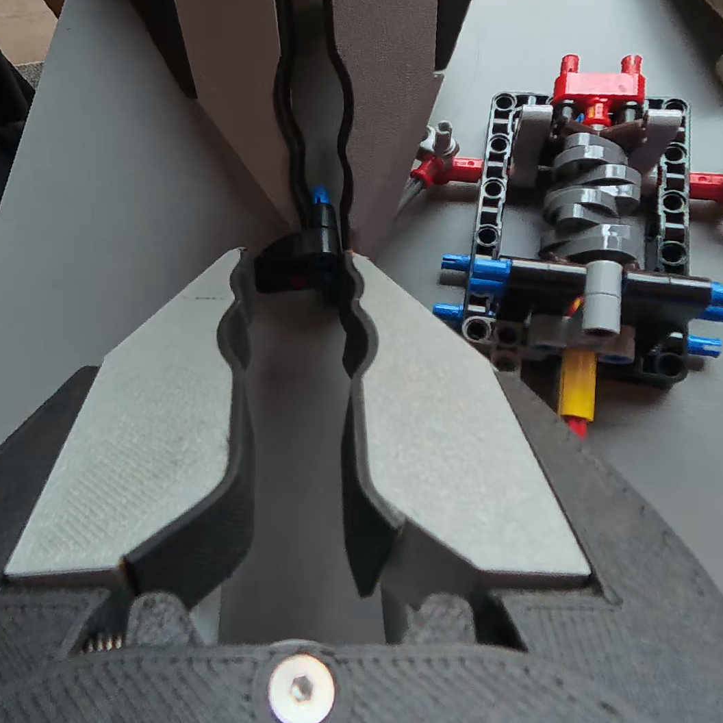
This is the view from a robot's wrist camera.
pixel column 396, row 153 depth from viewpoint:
13.7 cm
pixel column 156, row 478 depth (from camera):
7.4 cm
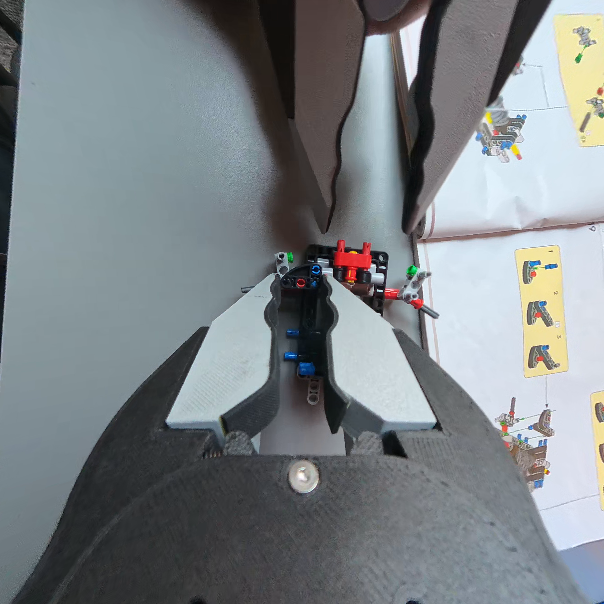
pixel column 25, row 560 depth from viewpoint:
15.6 cm
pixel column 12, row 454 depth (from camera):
15.4 cm
